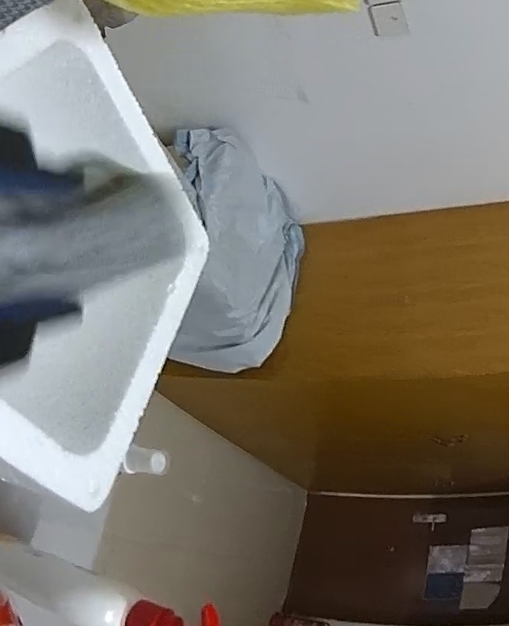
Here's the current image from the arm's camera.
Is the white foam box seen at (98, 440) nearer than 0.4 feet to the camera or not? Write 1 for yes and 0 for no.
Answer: 0
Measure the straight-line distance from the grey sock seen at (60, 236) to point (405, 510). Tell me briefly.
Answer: Roughly 12.3 feet.
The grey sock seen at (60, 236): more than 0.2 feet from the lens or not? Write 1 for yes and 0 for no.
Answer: 1
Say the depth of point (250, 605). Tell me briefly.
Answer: 8.6 feet, roughly.
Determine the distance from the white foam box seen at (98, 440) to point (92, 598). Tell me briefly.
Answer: It comes to 0.4 feet.
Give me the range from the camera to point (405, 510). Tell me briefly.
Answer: Close to 10.7 feet.
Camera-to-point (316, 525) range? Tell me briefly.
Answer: 11.3 feet or so.
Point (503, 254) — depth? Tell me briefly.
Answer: Roughly 4.3 feet from the viewpoint.
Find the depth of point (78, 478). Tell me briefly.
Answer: Roughly 0.6 feet.
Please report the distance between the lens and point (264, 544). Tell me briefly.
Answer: The camera is 9.2 feet from point (264, 544).
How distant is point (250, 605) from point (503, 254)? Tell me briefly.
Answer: It's about 8.4 feet.
